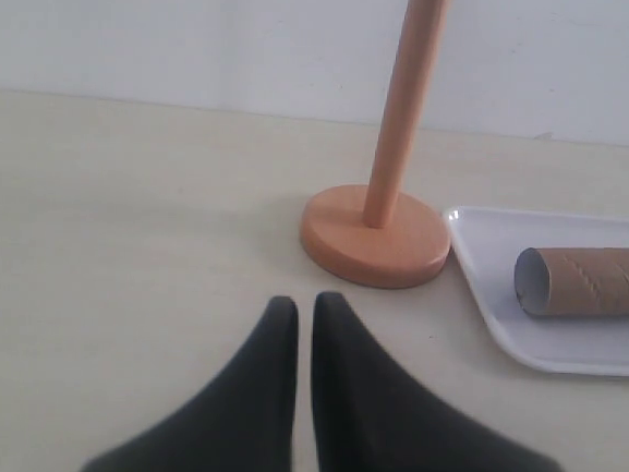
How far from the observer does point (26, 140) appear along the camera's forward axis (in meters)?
0.534

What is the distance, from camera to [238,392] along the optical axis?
0.250 ft

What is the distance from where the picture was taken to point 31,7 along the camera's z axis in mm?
574

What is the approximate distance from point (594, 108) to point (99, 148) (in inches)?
23.37

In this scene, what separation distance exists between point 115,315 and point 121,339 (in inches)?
0.88

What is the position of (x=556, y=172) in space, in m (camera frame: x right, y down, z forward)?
(0.279, -0.073, 0.625)

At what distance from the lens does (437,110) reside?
676mm

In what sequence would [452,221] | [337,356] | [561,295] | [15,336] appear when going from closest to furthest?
[337,356], [15,336], [561,295], [452,221]

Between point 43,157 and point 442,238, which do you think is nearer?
point 442,238

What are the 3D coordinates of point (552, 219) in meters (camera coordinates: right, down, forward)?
(0.227, -0.016, 0.520)

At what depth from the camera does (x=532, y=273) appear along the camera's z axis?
39.1 centimetres

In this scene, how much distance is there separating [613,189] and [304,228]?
0.384 m

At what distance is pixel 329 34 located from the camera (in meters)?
0.610

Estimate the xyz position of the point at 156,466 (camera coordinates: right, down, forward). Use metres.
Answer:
(-0.016, 0.023, 0.055)

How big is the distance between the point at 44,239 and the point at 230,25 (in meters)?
0.325

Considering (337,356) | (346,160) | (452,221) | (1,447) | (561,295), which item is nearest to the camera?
(337,356)

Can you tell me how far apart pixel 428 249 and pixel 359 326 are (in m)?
0.336

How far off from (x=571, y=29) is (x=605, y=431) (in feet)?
1.565

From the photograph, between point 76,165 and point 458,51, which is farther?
point 458,51

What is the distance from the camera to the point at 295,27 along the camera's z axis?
603 millimetres

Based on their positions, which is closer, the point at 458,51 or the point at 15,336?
the point at 15,336

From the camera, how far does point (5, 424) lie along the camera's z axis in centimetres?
28.2

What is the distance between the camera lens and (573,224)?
20.51 inches
